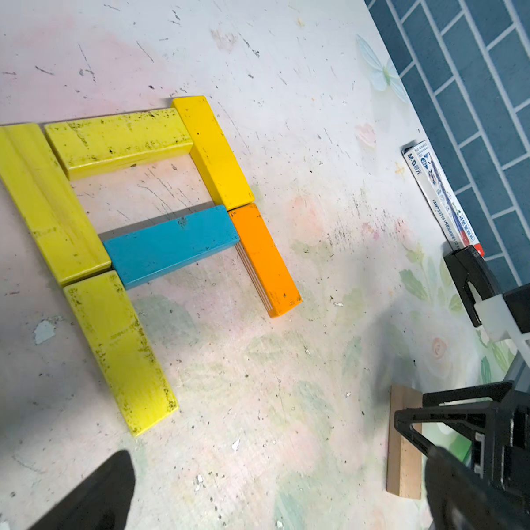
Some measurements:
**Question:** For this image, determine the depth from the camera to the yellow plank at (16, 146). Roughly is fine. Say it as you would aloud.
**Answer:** Seven inches

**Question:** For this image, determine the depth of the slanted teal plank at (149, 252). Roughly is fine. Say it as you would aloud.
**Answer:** Eight inches

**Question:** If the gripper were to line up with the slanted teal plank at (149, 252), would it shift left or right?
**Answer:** Left

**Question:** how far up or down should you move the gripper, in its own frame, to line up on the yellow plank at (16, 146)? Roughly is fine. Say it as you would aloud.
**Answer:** Up by three inches

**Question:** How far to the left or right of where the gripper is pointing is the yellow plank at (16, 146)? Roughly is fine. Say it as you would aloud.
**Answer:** Left by six inches

